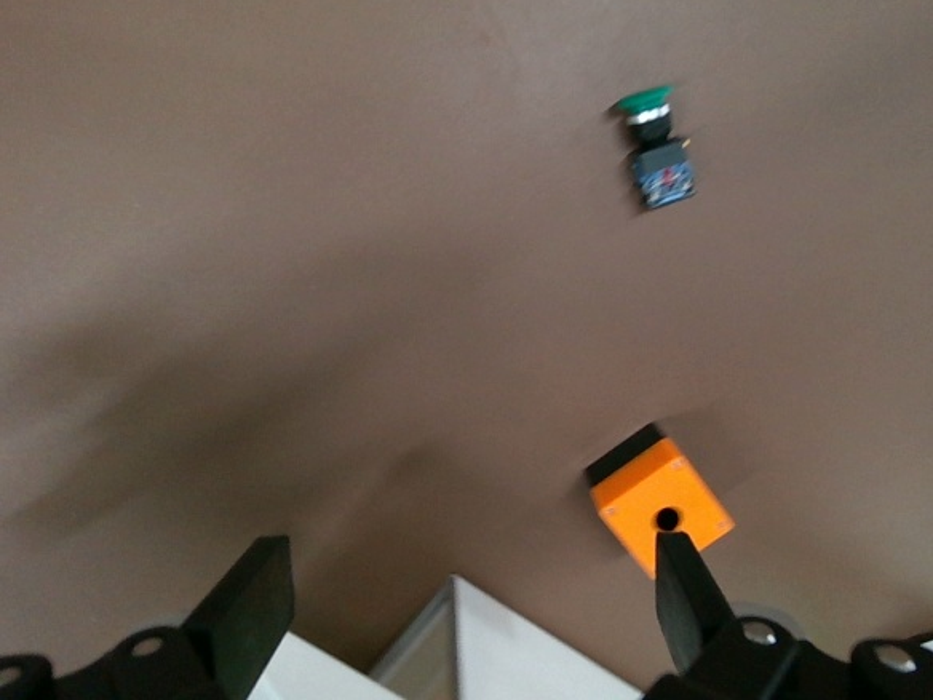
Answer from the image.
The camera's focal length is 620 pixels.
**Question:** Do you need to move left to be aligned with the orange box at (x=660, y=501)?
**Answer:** nope

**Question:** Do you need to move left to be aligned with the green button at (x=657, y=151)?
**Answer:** nope

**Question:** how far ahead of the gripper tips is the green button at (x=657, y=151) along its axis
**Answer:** That'd be 0.278 m.

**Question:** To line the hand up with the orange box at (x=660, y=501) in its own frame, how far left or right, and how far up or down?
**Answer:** The gripper should go 0.120 m to the right and 0.106 m down.

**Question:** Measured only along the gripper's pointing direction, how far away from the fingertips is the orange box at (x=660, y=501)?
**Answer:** About 0.275 m along the axis.

